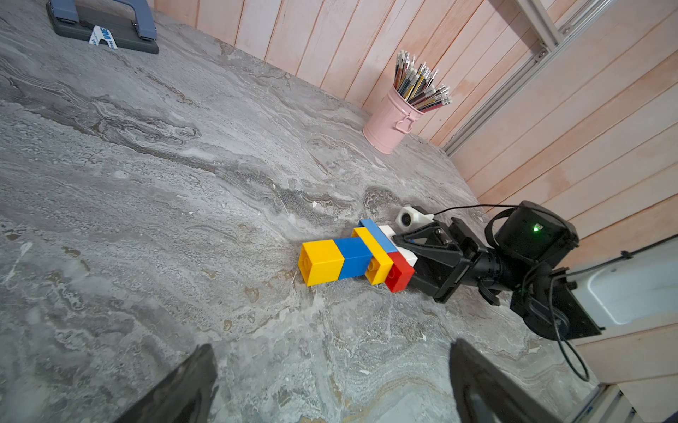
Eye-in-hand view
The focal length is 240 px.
How far away from the fingertips is the blue block at (352, 256)? In millimetres, please. Reply in plain English. -> Approximately 158 millimetres.
